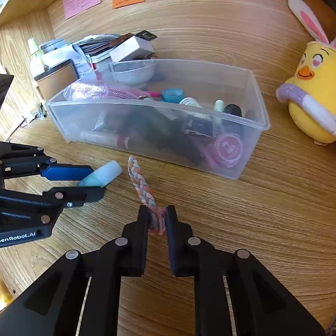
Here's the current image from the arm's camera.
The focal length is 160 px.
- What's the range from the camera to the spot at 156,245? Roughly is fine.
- ~0.12 m
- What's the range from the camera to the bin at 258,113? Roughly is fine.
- ~0.11 m
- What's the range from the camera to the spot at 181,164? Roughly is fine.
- ~0.17 m
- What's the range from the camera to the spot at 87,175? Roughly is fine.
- ~0.16 m
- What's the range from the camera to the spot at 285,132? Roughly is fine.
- ~0.20 m
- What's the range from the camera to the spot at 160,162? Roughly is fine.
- ~0.18 m
